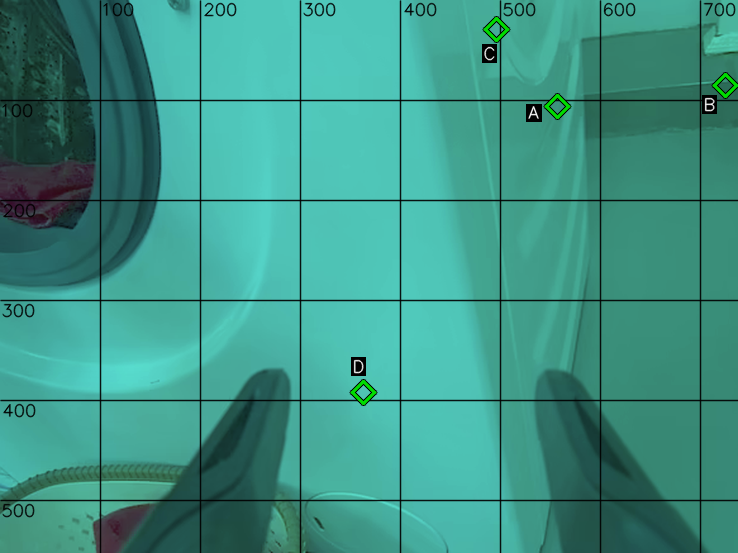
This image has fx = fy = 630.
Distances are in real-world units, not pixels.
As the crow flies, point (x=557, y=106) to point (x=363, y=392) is 23.2 cm.
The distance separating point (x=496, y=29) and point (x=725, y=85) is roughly 68.1 cm.
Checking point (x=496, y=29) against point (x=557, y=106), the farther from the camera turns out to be point (x=557, y=106).
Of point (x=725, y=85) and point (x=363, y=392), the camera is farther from point (x=725, y=85).
